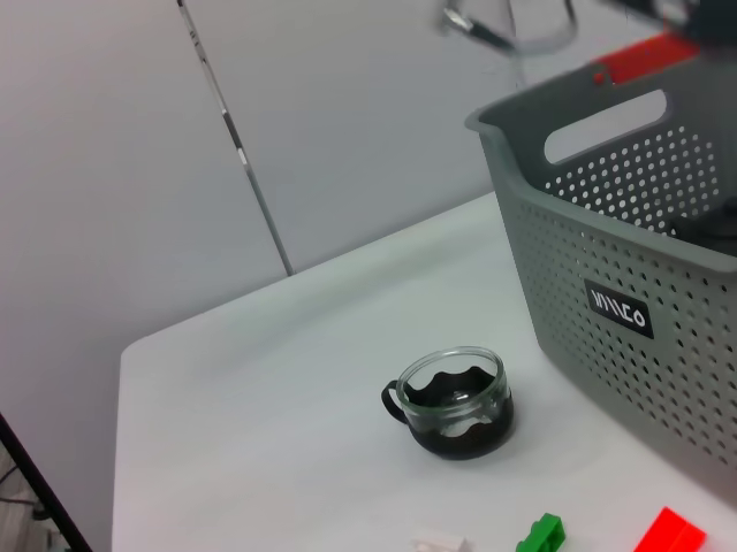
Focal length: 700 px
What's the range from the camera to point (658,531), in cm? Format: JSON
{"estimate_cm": 34.7}

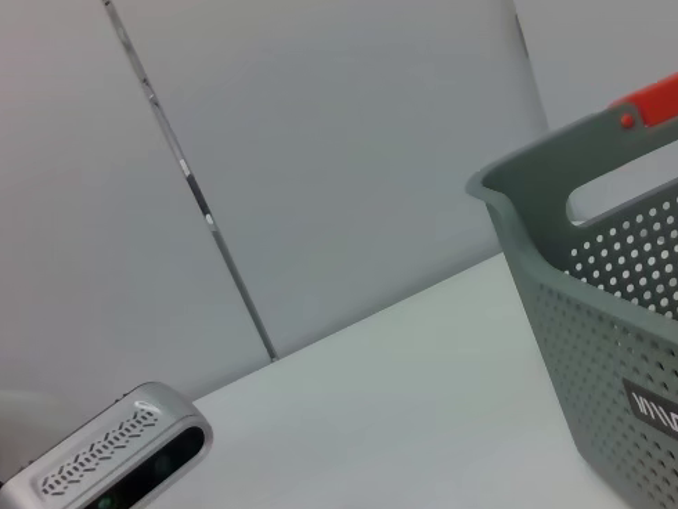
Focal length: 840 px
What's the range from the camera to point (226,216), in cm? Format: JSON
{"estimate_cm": 83.4}

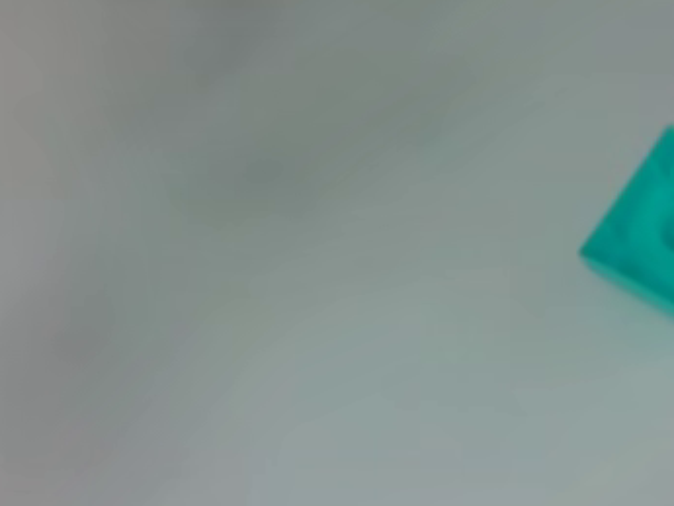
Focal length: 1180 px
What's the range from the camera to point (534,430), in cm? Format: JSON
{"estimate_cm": 23.3}

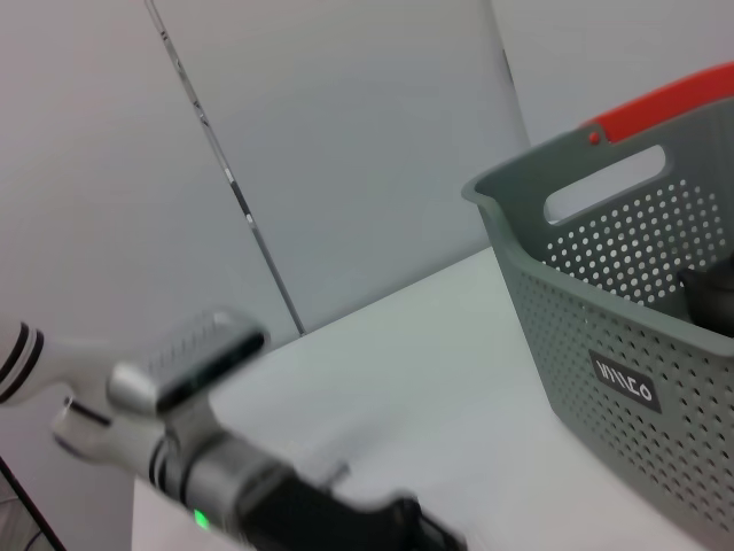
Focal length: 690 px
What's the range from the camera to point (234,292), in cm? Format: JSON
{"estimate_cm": 85.0}

